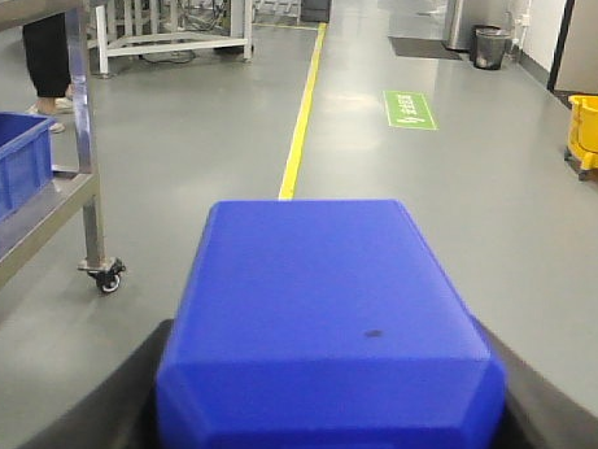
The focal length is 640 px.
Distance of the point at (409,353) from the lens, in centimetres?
8.9 centimetres, roughly.
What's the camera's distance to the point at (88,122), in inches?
64.7 inches from the camera.
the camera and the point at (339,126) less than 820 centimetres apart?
yes
